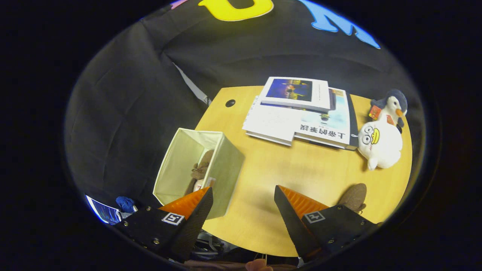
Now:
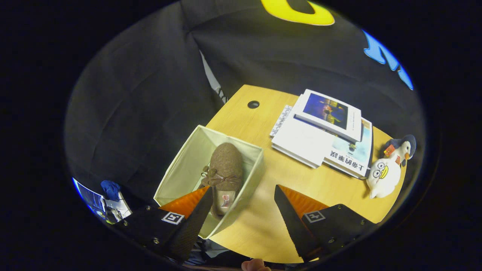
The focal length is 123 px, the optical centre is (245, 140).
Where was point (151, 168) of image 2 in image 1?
hidden
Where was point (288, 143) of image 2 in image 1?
[257, 127]
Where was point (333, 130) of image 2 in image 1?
[300, 105]
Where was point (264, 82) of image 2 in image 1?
[237, 82]
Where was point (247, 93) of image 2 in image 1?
[225, 95]
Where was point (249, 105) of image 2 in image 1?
[227, 104]
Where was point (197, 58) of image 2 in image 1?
[176, 73]
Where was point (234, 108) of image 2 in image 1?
[215, 110]
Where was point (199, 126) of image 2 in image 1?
[179, 129]
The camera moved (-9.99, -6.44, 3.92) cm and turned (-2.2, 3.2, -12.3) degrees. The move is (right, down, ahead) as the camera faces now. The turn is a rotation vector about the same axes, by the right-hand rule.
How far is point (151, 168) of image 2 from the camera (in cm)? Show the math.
In image 1: hidden, so can't triangulate
Estimated depth ≈ 71.5 cm
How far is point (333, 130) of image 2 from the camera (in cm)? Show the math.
In image 1: (300, 105)
Lens distortion: too large to triangulate
Estimated depth ≈ 31.1 cm
